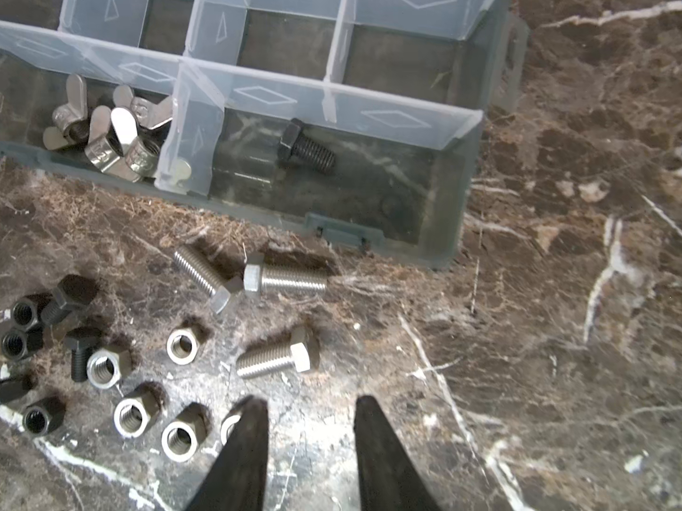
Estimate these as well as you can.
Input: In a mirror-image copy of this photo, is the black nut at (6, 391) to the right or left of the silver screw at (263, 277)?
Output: Right
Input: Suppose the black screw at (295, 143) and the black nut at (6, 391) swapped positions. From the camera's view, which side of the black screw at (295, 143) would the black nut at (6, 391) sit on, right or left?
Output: Right
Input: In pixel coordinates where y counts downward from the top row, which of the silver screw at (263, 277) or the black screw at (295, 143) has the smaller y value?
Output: The black screw
